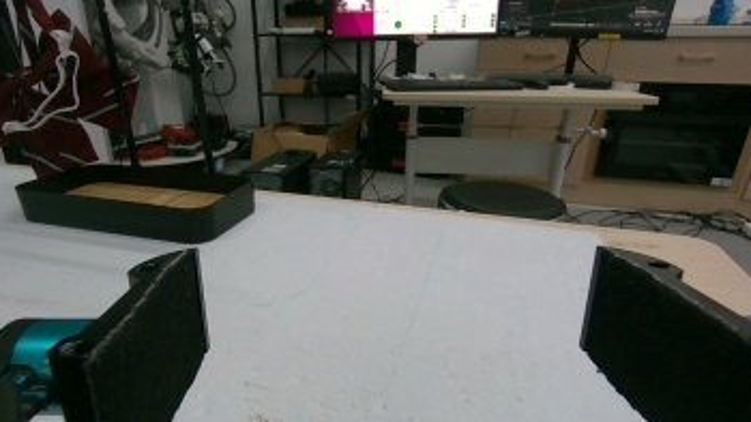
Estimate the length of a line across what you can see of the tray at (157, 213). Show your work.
Physical size ≈ 21.4 cm
Opposite edges: (18, 185), (253, 211)
Size in pixels = √((253 - 18)² + (211 - 185)²) = 236 px
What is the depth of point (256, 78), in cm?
316.9
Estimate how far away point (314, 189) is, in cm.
183.0
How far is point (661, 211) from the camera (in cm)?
225.6
